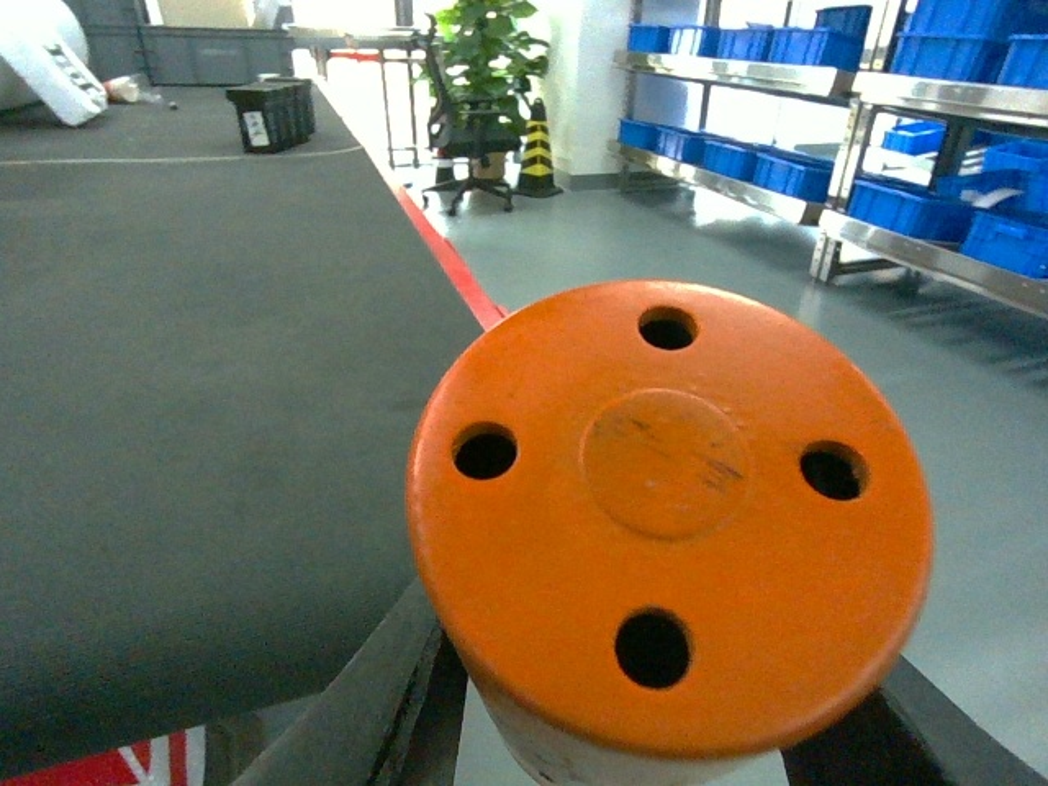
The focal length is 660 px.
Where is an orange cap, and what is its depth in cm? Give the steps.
Position in the image: (672, 511)
Endpoints: (582, 735), (755, 303)
Apparent size = sqrt((755 - 582)^2 + (735 - 303)^2) = 465 px
Physical size ≈ 4.7 cm
Depth = focal length * physical size / apparent size = 660 * 4.7 / 465 = 6.7 cm
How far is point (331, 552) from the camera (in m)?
0.41
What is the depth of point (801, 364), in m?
0.07
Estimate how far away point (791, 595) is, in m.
0.06
